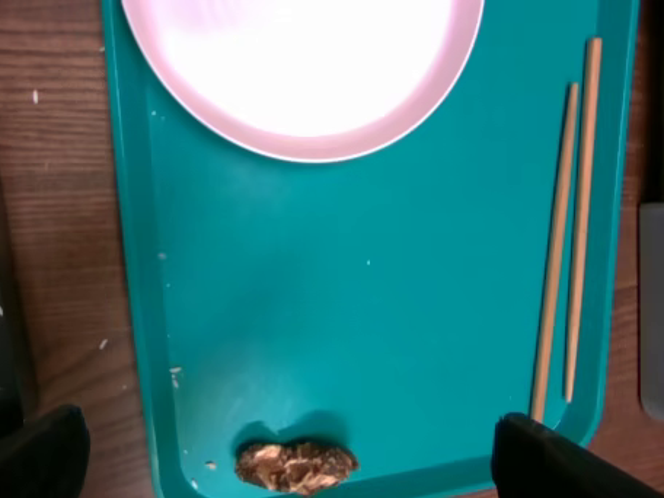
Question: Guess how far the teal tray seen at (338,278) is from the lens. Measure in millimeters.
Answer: 281 millimeters

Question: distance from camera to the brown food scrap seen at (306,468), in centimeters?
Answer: 27.4 centimeters

